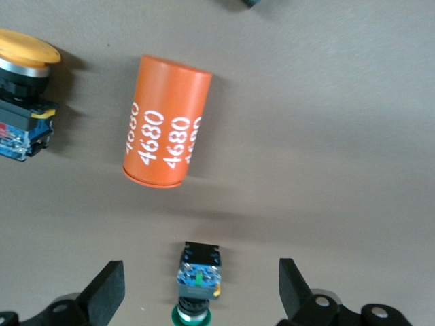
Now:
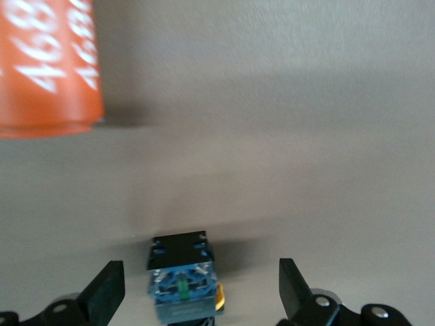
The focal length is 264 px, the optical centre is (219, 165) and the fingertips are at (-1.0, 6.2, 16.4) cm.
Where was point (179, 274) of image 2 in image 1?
[199, 269]
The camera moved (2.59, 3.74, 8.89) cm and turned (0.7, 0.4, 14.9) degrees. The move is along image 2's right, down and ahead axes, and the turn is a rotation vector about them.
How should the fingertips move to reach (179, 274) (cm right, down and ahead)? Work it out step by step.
Same point in image 1: (199, 269)
Lens distortion: small
With the camera's turn undone = (199, 269) rotated by (-0.7, -0.4, -14.9) degrees = (225, 275)
Shift in x = 225 - 179 = 46 px
Pixels from centre = 225 - 219 = 6 px
Depth = (focal length * move right - pixels from centre * move ahead) / shift = (264 * 2.59 - 6 * 8.89) / 46 = (683.76 - 53.34) / 46 = 630.42 / 46 = 13.7 cm
Right of the camera = (x - centre x) * depth / focal length = (179 - 219) * 13.7 / 264 = -2.1 cm
Down from the camera = (y - centre y) * depth / focal length = (274 - 165) * 13.7 / 264 = 5.7 cm
Offset = (right, down, depth) - fingertips = (-2.1, 5.7, 13.7) - (-1.0, 6.2, 16.4) = (-1.1, -0.5, -2.7) cm
Between the fingers? maybe
